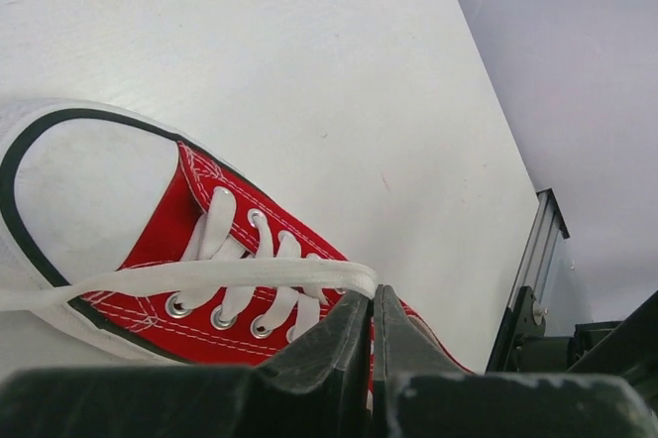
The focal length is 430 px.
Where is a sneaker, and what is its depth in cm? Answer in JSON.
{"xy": [128, 240], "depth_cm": 14.0}
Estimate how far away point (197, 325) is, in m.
0.156
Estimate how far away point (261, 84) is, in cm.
25.2
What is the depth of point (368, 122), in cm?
33.0
